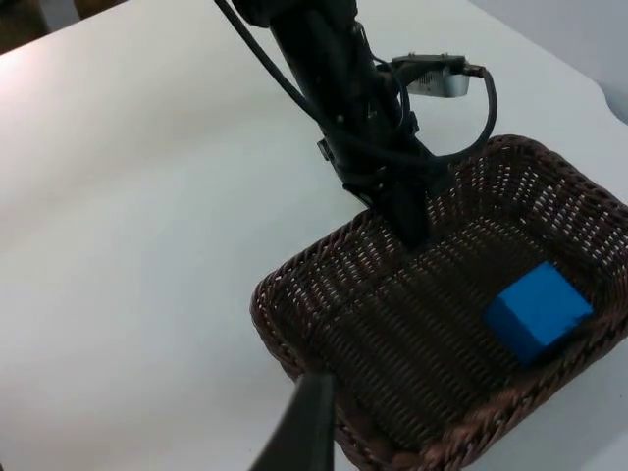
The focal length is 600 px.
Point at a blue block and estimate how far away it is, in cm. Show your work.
Pixel: (539, 312)
Edge pixels: (502, 340), (569, 284)
Size in pixels = sqrt((569 - 502)^2 + (340 - 284)^2) = 87 px
True size ≈ 6.7 cm
Distance = focal length * true size / size in pixels = 600 * 6.7 / 87 = 46.2 cm
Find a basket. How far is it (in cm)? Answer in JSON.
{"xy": [295, 343], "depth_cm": 44.5}
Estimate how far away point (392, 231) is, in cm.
47.4
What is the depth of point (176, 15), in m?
0.760
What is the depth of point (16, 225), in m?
0.576
